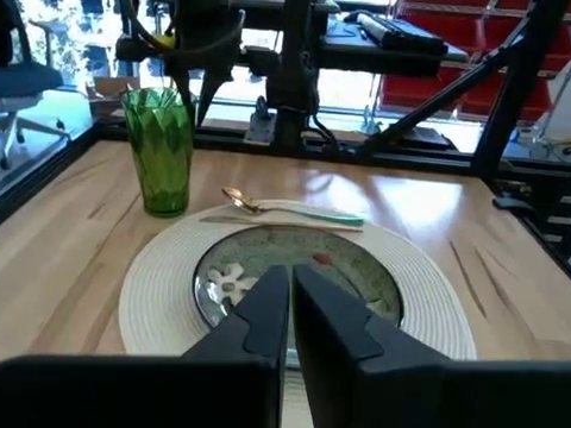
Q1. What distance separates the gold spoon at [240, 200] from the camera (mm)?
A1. Approximately 549 mm

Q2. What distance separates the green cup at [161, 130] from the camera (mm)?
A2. Approximately 461 mm

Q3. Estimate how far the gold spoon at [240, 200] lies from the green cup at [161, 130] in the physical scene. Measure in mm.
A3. Approximately 151 mm

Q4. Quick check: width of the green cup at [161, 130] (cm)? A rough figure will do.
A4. Approximately 8 cm

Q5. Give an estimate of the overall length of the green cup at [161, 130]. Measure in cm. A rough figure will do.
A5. Approximately 17 cm

